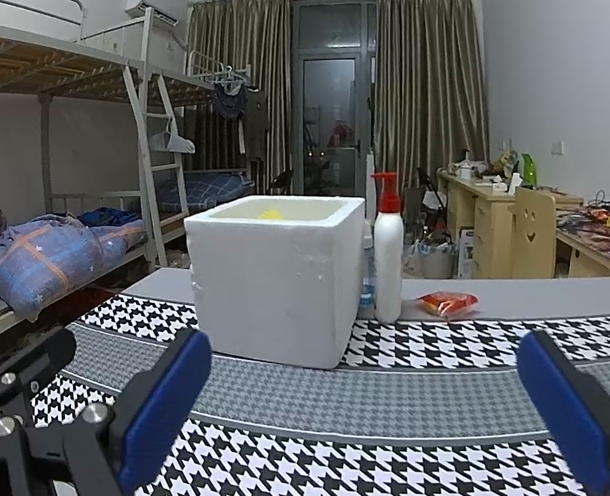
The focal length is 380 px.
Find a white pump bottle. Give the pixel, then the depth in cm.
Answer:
[388, 247], 46.7 cm

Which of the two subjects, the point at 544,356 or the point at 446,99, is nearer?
the point at 544,356

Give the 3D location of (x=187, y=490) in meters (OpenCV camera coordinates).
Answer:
(-0.095, 0.180, 0.232)

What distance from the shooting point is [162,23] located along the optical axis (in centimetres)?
336.5

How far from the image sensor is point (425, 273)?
2.65m

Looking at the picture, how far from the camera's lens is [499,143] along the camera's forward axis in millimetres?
3097

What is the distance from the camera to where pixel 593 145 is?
1.49 metres

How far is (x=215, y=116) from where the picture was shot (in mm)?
4014

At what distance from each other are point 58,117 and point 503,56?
12.313 ft

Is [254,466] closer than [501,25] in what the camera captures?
Yes

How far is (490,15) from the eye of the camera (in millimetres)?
2924

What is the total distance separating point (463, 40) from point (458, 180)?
6.271ft

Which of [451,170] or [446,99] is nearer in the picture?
[451,170]

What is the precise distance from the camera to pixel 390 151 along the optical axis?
12.239ft

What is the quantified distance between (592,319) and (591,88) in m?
1.72

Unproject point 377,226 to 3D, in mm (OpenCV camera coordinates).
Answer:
(92, -26, 475)

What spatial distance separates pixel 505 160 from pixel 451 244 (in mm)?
847

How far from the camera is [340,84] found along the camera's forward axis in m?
3.85
